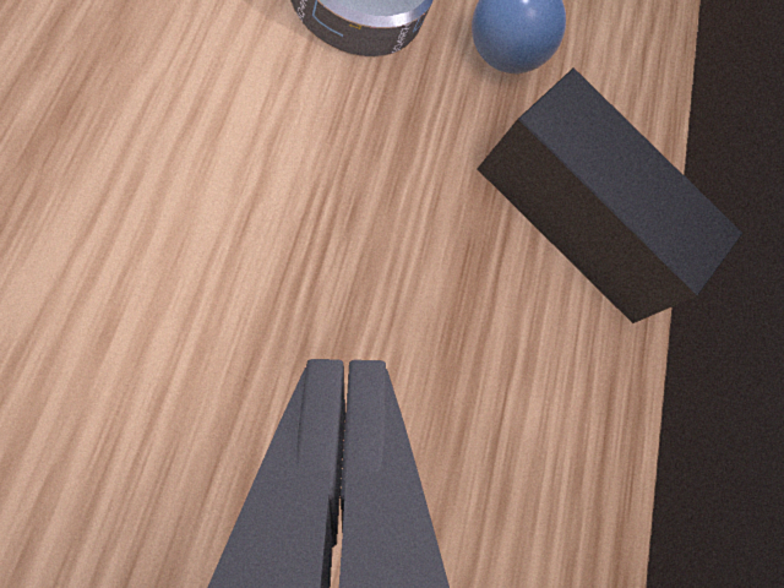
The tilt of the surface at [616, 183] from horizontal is 0 deg.
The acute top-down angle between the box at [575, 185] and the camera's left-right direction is 43 deg.
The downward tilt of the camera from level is 66 deg.
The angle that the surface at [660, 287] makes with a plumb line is 0 deg.
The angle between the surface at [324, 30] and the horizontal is 90 deg.
